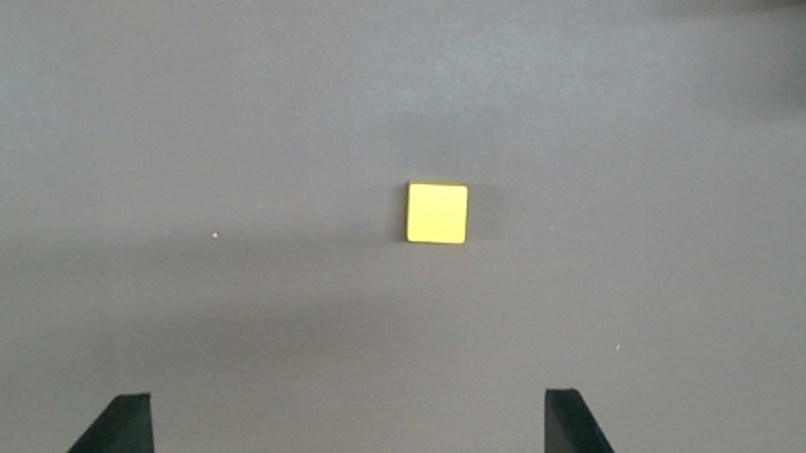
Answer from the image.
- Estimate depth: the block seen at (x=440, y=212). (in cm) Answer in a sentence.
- From the lens, the block seen at (x=440, y=212) is about 57.1 centimetres away.
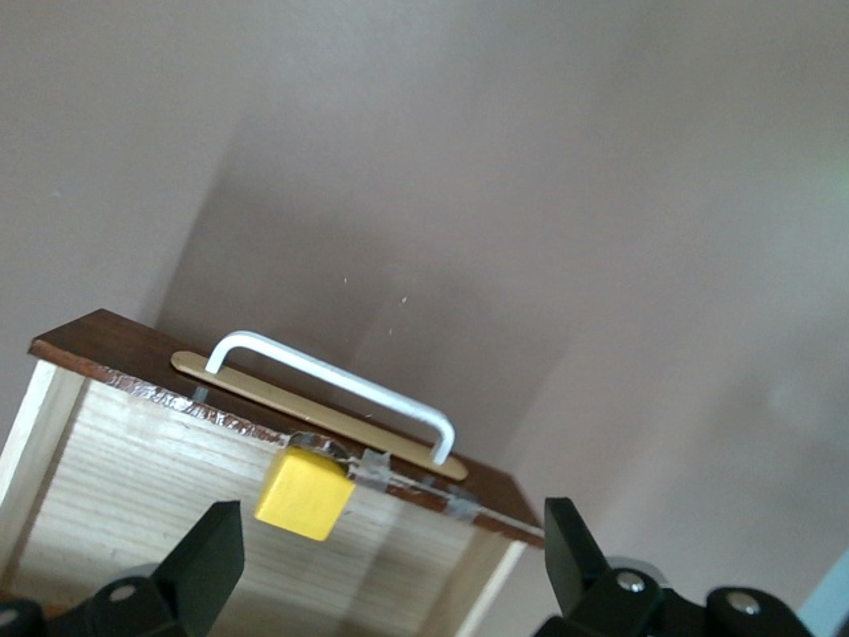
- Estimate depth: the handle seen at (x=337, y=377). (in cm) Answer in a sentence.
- From the lens, the handle seen at (x=337, y=377) is about 32.2 centimetres away.
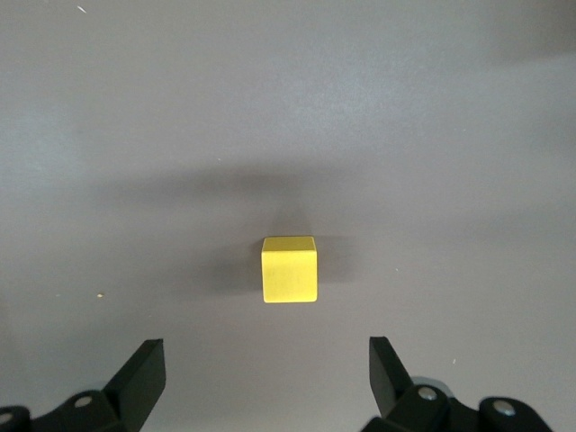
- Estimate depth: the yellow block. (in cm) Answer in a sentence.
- From the lens, the yellow block is about 30.5 centimetres away.
